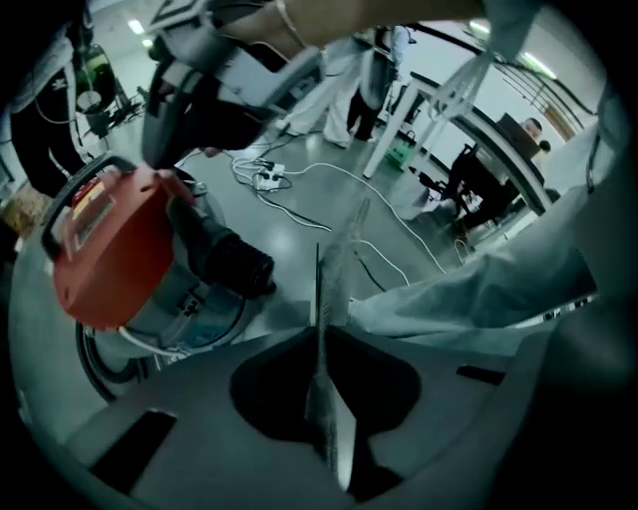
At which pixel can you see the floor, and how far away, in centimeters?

column 289, row 243, 61.5 cm

